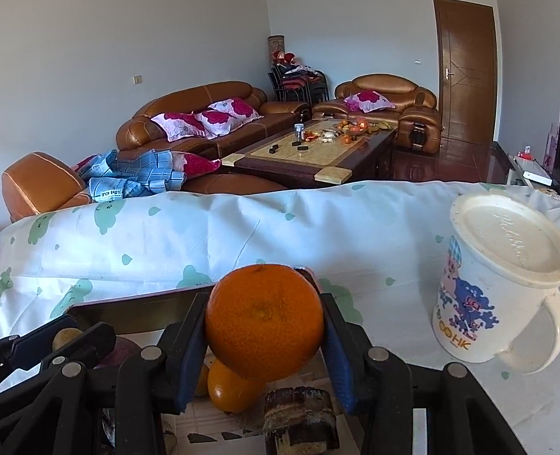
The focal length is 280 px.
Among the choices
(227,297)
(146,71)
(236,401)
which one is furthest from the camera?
(146,71)

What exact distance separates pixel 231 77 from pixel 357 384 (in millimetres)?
3904

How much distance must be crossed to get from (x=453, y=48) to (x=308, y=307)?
430.9 centimetres

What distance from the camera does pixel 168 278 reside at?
0.814ft

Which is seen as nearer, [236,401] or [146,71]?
[236,401]

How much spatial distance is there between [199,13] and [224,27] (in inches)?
18.57

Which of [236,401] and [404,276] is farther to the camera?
[404,276]

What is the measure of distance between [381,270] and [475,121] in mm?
4201

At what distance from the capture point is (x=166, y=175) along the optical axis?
1.283m

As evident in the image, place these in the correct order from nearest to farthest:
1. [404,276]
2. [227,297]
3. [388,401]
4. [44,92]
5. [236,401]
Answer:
[388,401], [227,297], [236,401], [404,276], [44,92]

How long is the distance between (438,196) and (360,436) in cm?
22.2

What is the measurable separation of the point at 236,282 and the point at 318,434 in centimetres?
8.5

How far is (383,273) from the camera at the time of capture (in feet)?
0.744

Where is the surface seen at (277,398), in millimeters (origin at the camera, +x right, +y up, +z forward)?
(0, -89, 124)

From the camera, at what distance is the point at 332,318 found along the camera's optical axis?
93 mm

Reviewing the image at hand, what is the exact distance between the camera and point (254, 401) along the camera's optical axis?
6.02 inches

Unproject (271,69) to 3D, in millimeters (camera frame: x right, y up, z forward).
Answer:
(-97, 2498, 3872)

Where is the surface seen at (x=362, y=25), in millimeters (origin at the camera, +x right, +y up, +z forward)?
(1234, 2889, 3070)

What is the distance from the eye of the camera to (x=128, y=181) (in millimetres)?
1021

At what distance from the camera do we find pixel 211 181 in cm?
145.5

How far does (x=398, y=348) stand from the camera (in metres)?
0.179

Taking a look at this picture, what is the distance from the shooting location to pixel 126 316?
7.33 inches

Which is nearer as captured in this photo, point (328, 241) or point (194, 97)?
point (328, 241)
